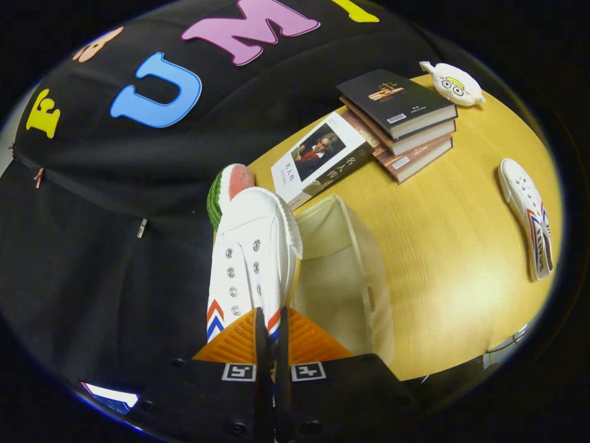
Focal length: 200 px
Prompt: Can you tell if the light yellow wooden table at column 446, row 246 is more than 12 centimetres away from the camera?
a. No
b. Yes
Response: b. Yes

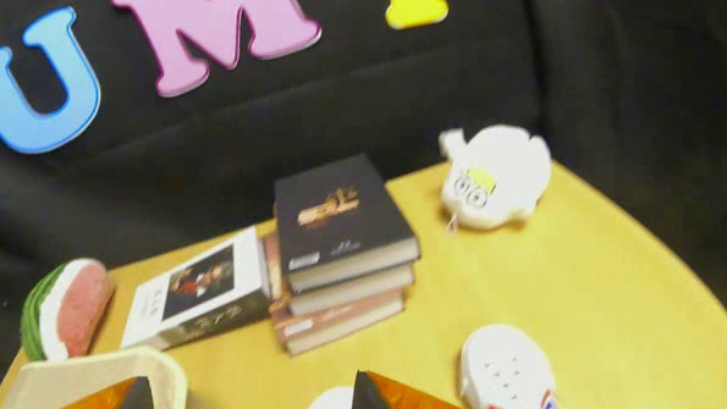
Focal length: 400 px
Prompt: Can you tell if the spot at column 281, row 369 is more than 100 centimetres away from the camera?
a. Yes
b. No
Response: b. No

